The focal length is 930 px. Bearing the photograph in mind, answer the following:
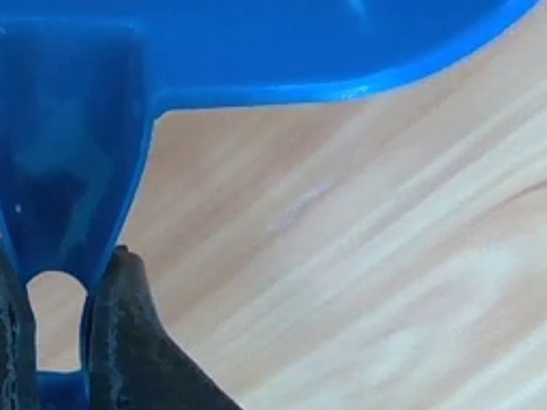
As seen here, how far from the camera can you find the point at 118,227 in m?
0.121

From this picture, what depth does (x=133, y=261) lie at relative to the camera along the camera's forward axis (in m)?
0.133

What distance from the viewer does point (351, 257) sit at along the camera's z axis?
19.5cm

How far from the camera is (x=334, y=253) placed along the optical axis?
0.194 m

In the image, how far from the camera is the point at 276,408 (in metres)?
0.208

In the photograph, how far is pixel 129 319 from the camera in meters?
0.108

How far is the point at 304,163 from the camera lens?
0.612ft

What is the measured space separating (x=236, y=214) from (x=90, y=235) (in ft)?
0.232

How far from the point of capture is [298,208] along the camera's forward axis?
0.190 meters

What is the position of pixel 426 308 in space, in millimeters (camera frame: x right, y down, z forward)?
(30, 21, 200)

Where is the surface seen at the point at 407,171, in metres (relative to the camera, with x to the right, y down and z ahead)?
(0.024, -0.007, 0.188)

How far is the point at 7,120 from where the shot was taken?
11.3cm

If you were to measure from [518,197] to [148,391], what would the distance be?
4.67 inches

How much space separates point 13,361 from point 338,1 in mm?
62

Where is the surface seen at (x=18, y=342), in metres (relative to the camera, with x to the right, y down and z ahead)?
(-0.028, 0.015, 0.098)
